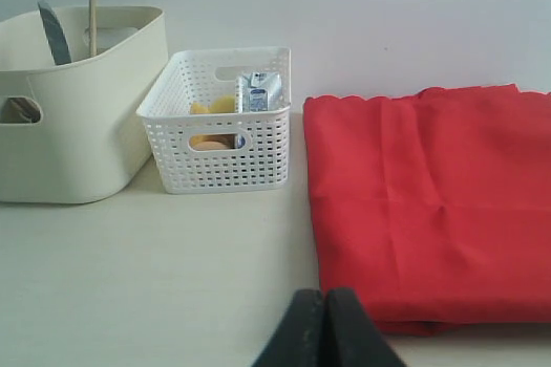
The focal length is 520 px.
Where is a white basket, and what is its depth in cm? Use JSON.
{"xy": [200, 77], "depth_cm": 67.8}
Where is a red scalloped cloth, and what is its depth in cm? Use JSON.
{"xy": [490, 203], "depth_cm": 47.7}
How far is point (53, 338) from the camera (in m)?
0.36
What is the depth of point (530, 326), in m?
0.37
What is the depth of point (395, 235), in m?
0.43
